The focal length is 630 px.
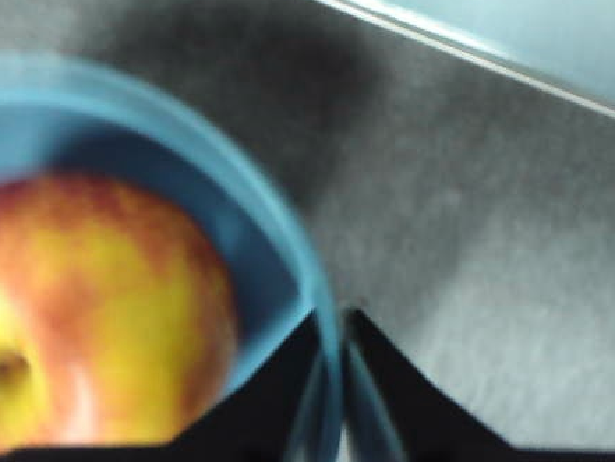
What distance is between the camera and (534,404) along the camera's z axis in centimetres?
16.2

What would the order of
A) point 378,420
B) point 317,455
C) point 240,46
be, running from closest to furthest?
point 378,420 → point 317,455 → point 240,46

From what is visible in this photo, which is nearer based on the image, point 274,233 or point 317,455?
point 317,455

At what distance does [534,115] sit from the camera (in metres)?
0.144

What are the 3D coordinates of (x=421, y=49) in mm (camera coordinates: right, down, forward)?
(27, -43, 146)

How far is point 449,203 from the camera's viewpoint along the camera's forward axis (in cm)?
15.4

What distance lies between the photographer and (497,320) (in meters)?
0.159

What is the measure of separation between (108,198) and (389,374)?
0.069 metres

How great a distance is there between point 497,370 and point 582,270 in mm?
34

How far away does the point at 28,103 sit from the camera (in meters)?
0.136

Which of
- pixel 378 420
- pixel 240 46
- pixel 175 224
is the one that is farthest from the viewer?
pixel 240 46

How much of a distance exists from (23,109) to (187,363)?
0.213 ft

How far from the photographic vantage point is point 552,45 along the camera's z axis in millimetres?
122

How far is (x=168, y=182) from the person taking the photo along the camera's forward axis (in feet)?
0.463

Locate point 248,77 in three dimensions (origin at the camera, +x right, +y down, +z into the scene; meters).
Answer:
(-0.015, -0.039, 0.159)

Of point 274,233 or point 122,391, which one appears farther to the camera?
point 274,233

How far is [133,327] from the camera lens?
0.390ft

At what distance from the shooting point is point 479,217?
0.503ft

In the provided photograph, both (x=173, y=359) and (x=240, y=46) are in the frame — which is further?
(x=240, y=46)

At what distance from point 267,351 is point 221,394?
0.016 m

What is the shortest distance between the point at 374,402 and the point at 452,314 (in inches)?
2.94

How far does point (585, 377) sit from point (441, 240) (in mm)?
50

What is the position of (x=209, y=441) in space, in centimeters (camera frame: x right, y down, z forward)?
(-1.2, 2.6, 8.1)
